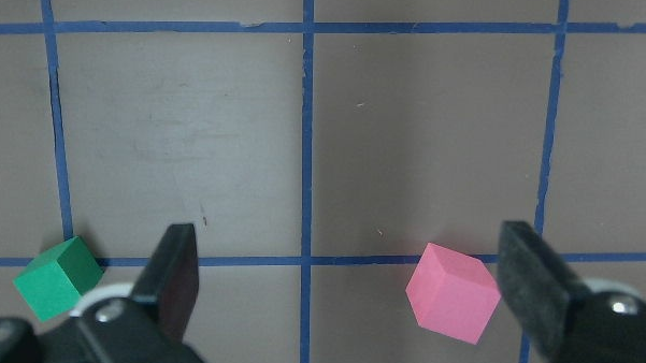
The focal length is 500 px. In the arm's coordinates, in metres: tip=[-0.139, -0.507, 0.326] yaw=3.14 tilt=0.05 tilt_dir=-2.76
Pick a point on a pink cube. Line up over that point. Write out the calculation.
Pink cube: pixel (454, 294)
Where the gripper would land: (315, 87)
Gap right in the picture ≈ 0.120 m
Gap up in the picture ≈ -0.185 m
Picture right, in the arm's axes = (cos(yaw), sin(yaw)) = (cos(3.14), sin(3.14)) = (-1.000, 0.002)
Picture up, in the arm's axes = (-sin(yaw), cos(yaw)) = (-0.002, -1.000)
Move = gap right × picture right + gap up × picture up = 0.120 × (-1.000, 0.002) + (-0.185) × (-0.002, -1.000) = (-0.120, 0.185) m
Goal = tip + move = (-0.139, -0.507) + (-0.120, 0.185) = (-0.259, -0.322) m
Distance to move = √((-0.120)² + 0.185²) = 0.221 m
Lined up before the move (within 0.02 m)? 0.221 ≥ 0.02, so no
